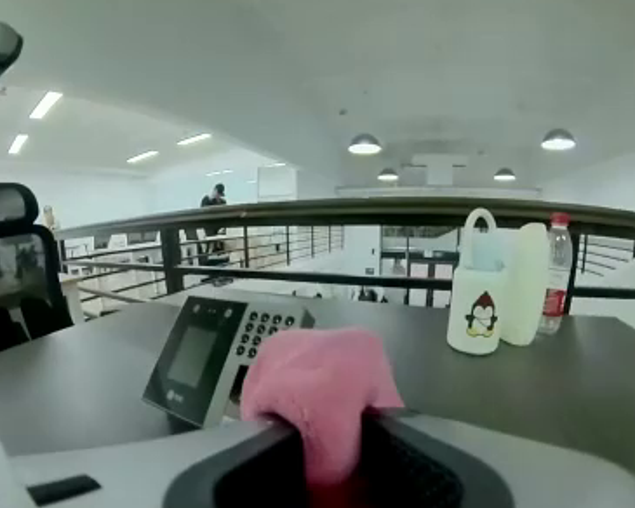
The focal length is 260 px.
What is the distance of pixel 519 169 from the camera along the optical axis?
554.7cm

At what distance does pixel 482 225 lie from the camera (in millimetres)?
636

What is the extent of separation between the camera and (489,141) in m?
5.319

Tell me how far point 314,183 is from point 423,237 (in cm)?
415.7

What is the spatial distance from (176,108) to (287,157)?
252.9 centimetres

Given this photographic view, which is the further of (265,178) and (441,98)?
(265,178)

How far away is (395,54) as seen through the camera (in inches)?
129.00

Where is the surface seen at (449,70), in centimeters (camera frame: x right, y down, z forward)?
(197.7, -292.2, 338.4)

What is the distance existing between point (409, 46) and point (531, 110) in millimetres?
2831

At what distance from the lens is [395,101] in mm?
4481

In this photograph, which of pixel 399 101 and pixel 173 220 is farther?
pixel 399 101

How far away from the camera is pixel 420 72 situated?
11.690 feet

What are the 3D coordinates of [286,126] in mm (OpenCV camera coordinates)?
(-601, -2369, 4674)

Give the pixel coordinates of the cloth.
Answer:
(315, 380)

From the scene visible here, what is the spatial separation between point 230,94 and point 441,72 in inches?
125.67

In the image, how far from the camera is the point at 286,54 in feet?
11.165

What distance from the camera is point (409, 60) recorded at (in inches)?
131.22

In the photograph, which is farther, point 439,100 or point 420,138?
point 420,138
